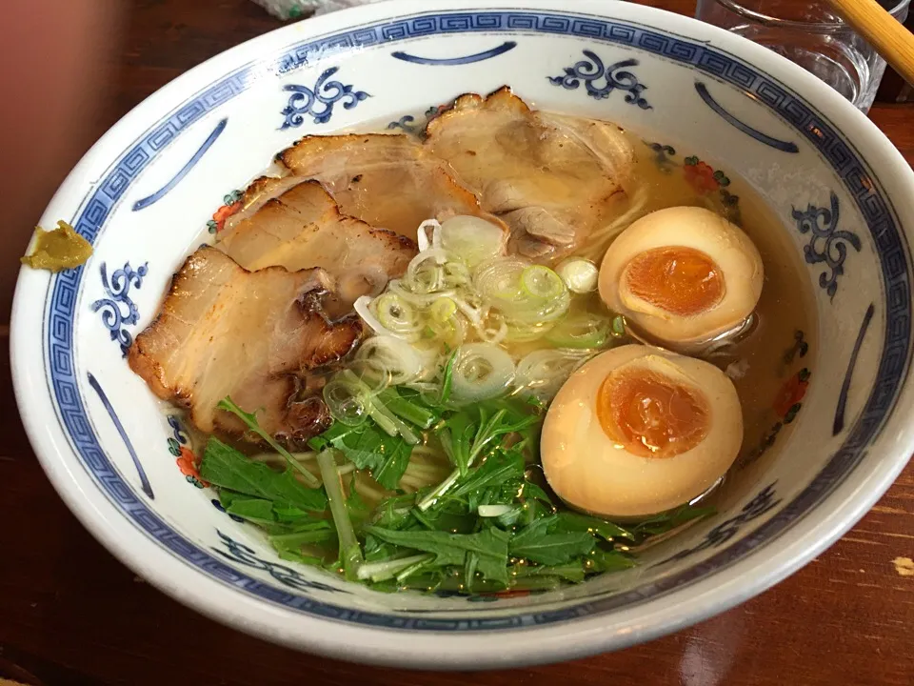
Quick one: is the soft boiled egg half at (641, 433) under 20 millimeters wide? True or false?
False.

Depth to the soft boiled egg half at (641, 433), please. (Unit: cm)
About 22.4 centimeters.

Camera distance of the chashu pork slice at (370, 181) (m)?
About 0.282 meters.

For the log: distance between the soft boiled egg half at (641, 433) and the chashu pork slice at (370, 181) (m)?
About 0.115 meters.

